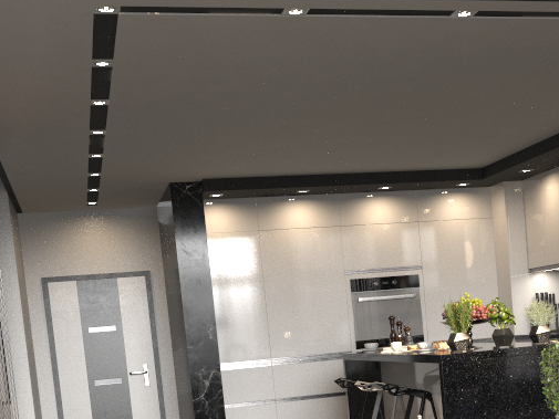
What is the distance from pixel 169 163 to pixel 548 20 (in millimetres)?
3517

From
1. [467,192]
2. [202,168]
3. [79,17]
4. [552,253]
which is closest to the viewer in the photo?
[79,17]

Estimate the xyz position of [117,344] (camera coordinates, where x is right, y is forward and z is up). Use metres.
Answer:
(-1.53, 9.31, -1.27)

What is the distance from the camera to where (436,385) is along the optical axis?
647 cm

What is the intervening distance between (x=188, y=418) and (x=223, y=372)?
52 cm

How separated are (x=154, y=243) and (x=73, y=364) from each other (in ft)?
4.49

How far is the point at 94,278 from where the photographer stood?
30.7 feet

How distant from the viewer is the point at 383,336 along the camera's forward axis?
8.74m

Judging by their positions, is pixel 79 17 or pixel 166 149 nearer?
pixel 79 17

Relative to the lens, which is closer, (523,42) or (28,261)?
(523,42)

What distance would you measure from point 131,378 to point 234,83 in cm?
476

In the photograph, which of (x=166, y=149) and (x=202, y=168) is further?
(x=202, y=168)

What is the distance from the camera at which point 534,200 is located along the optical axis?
340 inches

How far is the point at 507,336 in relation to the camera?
5749 mm

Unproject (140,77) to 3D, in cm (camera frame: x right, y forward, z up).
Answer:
(-66, 504, 61)

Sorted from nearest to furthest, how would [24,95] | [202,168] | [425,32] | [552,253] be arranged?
[425,32]
[24,95]
[202,168]
[552,253]

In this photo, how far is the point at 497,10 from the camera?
4322mm

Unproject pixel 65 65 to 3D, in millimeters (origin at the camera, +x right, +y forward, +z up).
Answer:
(-952, 4757, 620)

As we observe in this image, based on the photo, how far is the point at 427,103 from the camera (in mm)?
5992

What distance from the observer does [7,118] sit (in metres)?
5.69

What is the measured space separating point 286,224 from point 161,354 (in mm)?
1861

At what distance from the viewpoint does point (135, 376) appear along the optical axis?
30.5 ft

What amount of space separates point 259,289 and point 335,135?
88.1 inches
